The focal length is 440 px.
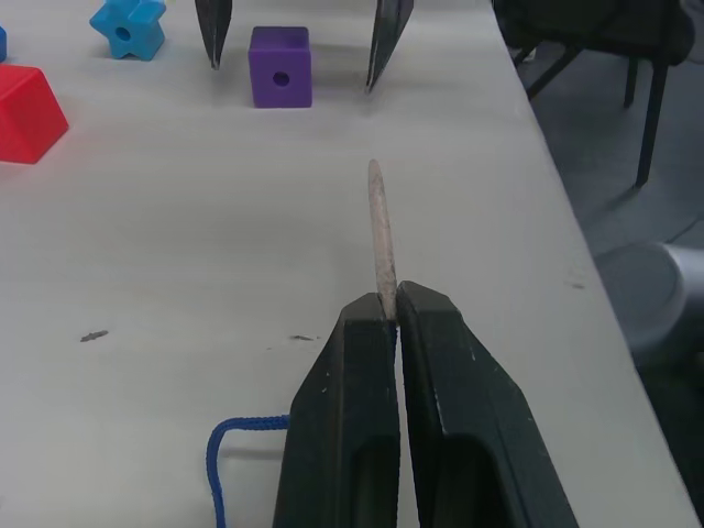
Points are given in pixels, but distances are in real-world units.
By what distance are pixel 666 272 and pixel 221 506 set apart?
0.319 m

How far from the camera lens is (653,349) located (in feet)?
0.983

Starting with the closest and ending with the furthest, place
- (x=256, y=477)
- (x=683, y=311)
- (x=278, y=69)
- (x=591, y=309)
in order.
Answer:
(x=256, y=477) < (x=591, y=309) < (x=278, y=69) < (x=683, y=311)

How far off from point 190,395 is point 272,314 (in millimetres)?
34

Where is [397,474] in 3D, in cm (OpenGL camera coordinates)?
(0.6, -3.0, -6.1)

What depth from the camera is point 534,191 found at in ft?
0.607

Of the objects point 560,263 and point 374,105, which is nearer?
point 560,263

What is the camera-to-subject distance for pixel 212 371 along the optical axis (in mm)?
126

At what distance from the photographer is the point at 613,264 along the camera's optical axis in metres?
0.329

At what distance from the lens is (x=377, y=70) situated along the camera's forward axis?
8.09 inches

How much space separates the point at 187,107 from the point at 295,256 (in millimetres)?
115

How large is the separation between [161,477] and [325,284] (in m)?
0.073

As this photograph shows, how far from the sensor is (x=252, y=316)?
0.139 m

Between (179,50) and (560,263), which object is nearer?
(560,263)

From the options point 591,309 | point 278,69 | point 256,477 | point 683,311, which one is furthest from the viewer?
point 683,311

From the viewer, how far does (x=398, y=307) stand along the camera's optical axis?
0.091 m

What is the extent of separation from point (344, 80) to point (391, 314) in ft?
0.602

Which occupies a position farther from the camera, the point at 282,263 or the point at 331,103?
the point at 331,103

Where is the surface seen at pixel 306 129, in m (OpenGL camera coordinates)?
(-0.022, 0.063, -0.207)

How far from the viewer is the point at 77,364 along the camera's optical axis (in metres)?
0.126

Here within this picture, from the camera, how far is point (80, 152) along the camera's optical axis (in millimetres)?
190

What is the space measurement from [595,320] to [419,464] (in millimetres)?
104

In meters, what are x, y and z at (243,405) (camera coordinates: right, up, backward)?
(-0.030, -0.040, -0.120)
